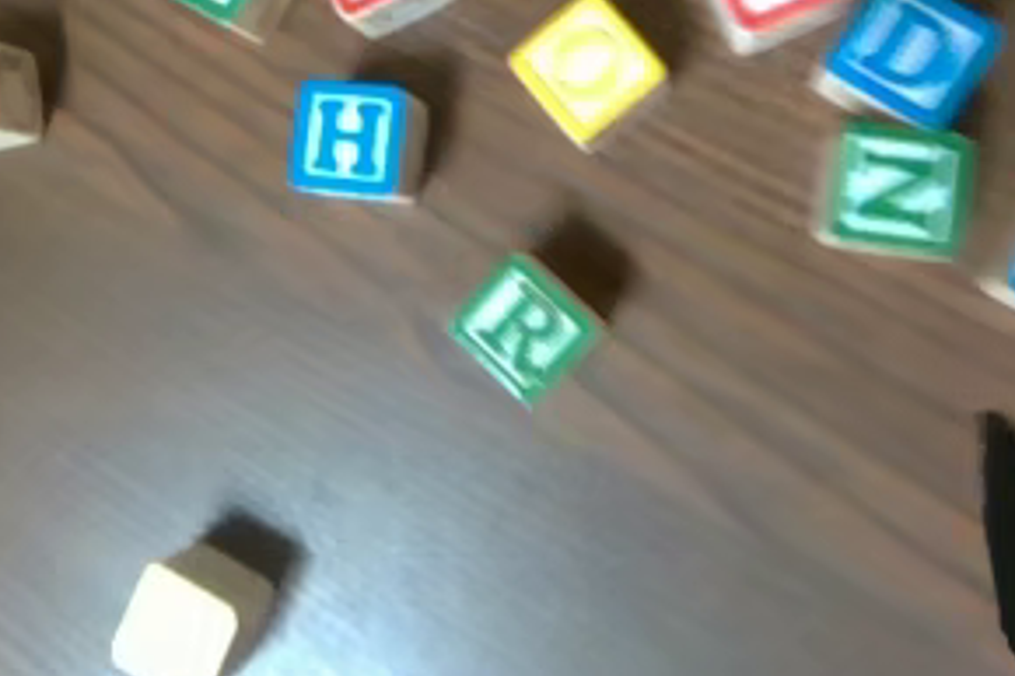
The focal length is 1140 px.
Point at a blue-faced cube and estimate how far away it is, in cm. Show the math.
Pixel: (918, 50)
Endpoints: (853, 25), (967, 93)
Span in pixels = √((967 − 853)² + (93 − 25)²) = 133 px
Real span ≈ 3.1 cm
Distance = focal length × real span ÷ span in pixels = 1140 × 3.1 ÷ 133 = 26.6 cm
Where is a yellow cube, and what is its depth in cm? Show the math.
Pixel: (589, 71)
Endpoints: (551, 23), (627, 114)
Span in pixels = √((627 − 551)² + (114 − 23)²) = 119 px
Real span ≈ 3.1 cm
Distance = focal length × real span ÷ span in pixels = 1140 × 3.1 ÷ 119 = 29.7 cm
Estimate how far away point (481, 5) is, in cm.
33.8
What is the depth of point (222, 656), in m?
0.309
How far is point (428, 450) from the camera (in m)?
0.330
